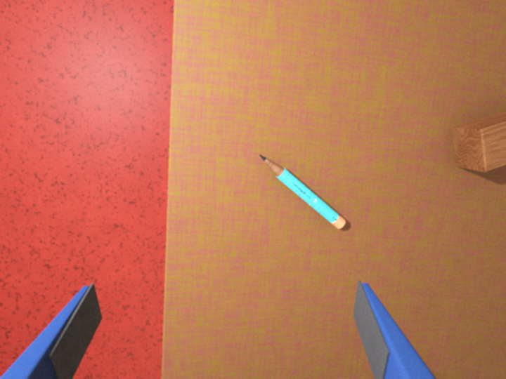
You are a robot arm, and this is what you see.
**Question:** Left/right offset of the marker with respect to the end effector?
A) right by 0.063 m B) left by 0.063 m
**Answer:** A

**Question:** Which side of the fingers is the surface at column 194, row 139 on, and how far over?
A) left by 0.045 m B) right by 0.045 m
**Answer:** A

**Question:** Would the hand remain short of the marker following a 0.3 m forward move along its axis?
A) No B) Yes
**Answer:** A

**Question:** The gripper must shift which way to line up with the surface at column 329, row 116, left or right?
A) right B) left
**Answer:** A

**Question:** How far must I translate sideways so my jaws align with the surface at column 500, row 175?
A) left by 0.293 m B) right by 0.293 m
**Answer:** B

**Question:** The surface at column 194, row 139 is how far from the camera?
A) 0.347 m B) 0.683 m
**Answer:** A

